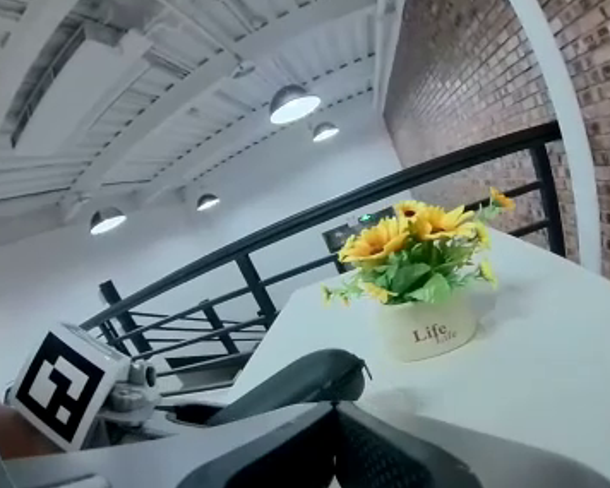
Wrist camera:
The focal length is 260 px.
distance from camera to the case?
Approximately 0.18 m
